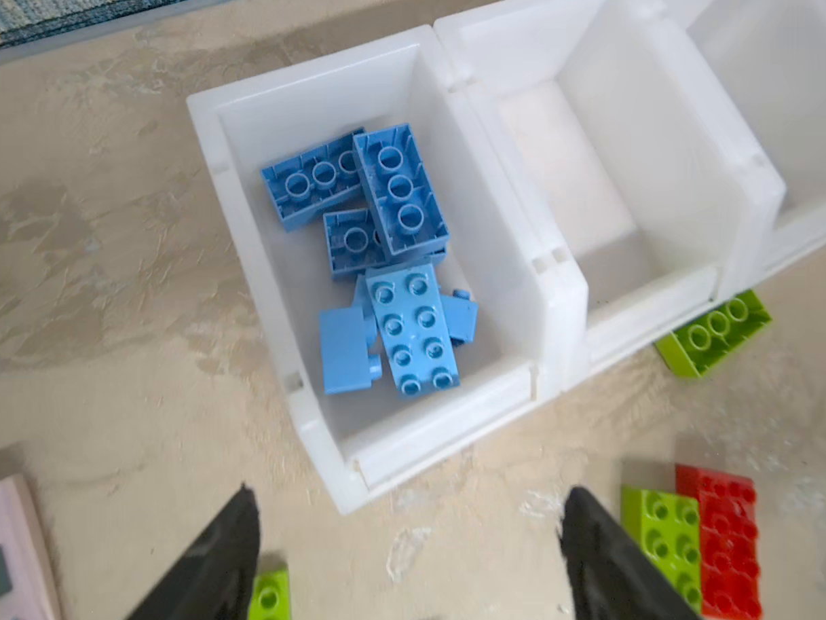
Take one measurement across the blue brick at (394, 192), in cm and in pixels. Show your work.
True size ≈ 3.4 cm
Edge pixels: (368, 202), (429, 181)
Apparent size = √((429 - 368)² + (202 - 181)²) = 65 px
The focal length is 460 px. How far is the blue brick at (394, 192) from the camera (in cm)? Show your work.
Depth = focal length × true size / apparent size = 460 × 3.4 / 65 = 24.1 cm
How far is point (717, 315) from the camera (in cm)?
26.9
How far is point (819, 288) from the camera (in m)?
0.31
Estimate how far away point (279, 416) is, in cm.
24.0
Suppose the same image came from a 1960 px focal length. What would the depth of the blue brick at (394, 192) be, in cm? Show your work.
Depth = focal length × true size / apparent size = 1960 × 3.4 / 65 = 102.5 cm
